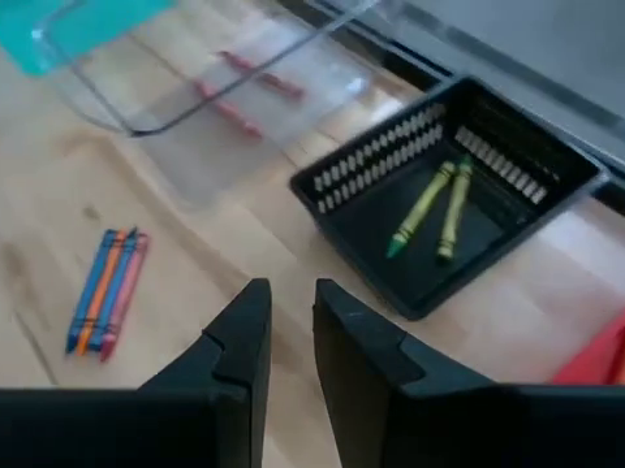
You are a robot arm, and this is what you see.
<question>To open up the sideways distance to the pink-red crayon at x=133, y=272, should the arm shift left or right as seen by the wrist camera?</question>
<answer>right</answer>
<question>Rotating the image by a half turn, which half holds the pink-red crayon, left or right?</question>
<answer>right</answer>
